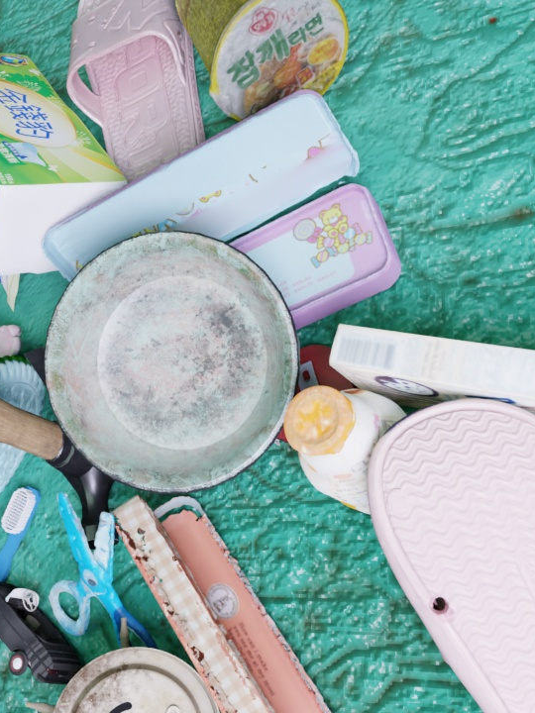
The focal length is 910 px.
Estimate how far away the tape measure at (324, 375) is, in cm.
55.8
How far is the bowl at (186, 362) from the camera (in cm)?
56.0
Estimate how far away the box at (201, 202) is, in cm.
59.9
